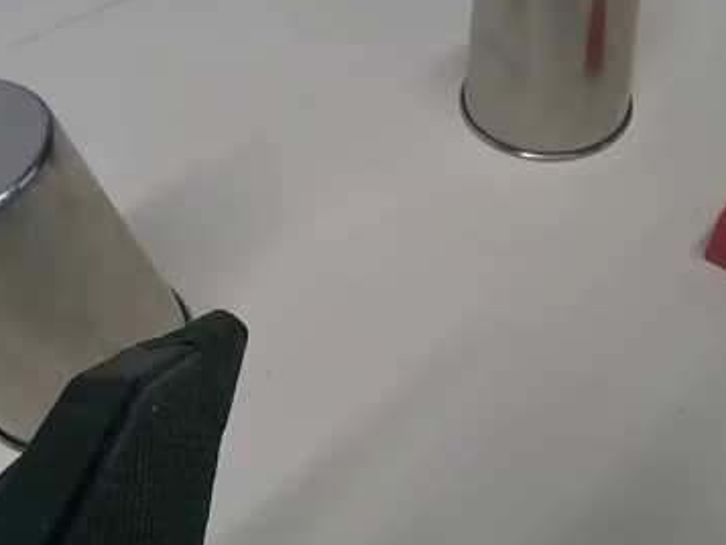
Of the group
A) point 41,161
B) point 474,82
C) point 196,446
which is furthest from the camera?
point 474,82

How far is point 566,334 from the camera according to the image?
0.700 feet

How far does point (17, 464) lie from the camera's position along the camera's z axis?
0.224 feet

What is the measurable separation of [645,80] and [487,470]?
155 mm

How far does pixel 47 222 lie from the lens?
0.169 m

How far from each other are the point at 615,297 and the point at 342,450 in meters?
0.086

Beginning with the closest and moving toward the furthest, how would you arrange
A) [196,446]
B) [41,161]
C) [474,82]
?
[196,446] < [41,161] < [474,82]

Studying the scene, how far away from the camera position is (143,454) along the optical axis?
7.2 cm

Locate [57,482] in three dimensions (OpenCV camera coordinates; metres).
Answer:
(-0.024, 0.017, 0.065)

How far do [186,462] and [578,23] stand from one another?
0.603 ft

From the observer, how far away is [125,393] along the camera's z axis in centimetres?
7.4

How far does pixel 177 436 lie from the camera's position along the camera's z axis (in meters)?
0.081

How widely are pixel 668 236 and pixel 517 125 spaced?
0.194 ft

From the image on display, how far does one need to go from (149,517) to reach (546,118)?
7.94 inches

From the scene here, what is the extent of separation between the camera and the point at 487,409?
20.2 cm

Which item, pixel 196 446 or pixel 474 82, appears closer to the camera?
pixel 196 446

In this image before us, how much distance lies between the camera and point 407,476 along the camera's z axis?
19.3cm

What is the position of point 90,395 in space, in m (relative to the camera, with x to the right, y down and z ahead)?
(-0.025, 0.011, 0.075)

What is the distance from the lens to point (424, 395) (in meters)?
0.207

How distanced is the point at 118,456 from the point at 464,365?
15.1 cm

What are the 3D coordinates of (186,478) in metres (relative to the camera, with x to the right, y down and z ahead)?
(-0.018, 0.021, 0.083)

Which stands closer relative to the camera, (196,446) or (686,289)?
(196,446)
